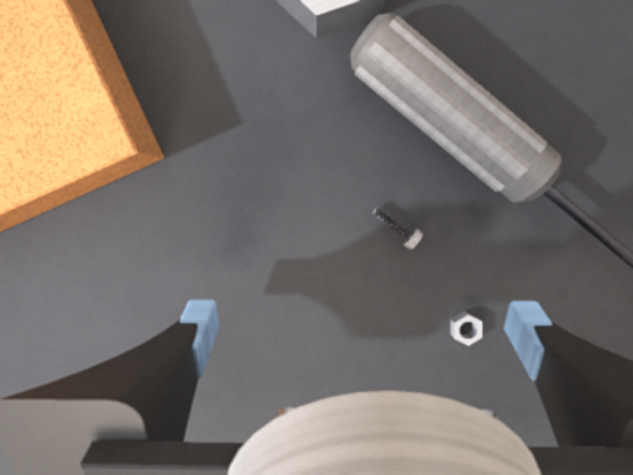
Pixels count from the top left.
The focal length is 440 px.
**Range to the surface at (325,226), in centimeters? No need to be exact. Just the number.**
16

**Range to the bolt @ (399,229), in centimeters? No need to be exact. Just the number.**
15

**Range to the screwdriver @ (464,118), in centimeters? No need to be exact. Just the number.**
13

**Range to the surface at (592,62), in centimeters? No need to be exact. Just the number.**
15

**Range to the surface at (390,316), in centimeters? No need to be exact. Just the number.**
16

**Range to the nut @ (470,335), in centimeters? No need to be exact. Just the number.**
16

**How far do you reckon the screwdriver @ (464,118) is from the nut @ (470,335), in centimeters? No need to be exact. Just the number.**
8

